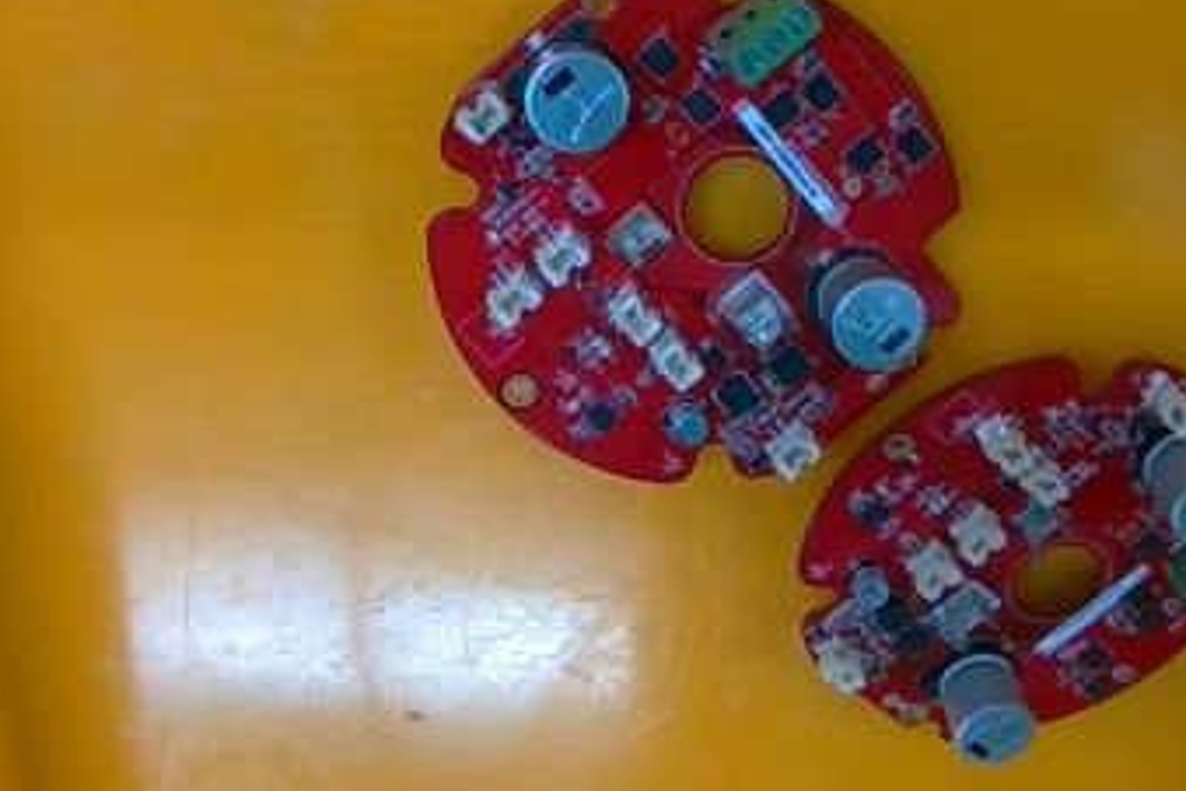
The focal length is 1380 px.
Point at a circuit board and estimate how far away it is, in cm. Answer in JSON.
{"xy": [582, 285], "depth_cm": 23.7}
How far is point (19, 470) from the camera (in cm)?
26.4
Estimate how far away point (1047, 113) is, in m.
0.24
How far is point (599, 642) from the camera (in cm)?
28.1
